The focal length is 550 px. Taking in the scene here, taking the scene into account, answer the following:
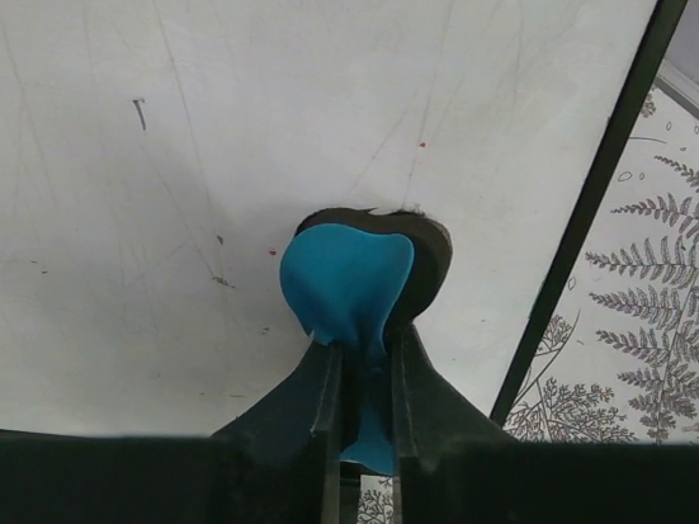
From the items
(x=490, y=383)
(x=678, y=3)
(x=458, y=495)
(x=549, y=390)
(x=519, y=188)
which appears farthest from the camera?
(x=549, y=390)

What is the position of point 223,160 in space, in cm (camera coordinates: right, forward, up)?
(-2.8, 12.5, 2.3)

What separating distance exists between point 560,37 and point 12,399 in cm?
18.3

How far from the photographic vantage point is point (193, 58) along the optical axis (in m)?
0.112

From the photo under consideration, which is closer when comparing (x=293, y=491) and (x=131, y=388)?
(x=293, y=491)

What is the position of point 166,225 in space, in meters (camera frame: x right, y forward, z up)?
(-0.045, 0.136, 0.009)

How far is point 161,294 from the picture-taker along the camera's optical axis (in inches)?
5.88

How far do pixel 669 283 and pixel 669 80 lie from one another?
0.425 ft

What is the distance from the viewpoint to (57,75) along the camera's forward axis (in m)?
0.115

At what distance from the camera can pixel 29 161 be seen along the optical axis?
127 mm

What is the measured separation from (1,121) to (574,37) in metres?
0.123

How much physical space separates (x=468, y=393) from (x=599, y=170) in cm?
7.8

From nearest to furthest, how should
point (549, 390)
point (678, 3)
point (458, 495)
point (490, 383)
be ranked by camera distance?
point (458, 495)
point (678, 3)
point (490, 383)
point (549, 390)

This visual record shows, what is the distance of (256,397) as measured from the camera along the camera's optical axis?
16.8 centimetres

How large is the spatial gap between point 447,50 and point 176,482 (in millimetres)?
100

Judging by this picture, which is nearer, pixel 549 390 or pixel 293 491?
pixel 293 491

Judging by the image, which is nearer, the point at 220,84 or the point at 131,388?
the point at 220,84

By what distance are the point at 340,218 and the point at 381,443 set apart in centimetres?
5.0

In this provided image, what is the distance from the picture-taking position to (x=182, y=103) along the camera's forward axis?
0.118 m

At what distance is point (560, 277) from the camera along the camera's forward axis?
0.143m

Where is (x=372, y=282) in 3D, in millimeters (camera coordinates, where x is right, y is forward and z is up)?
(5, 117, -4)

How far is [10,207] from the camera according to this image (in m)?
0.134

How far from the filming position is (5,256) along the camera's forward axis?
14.2cm
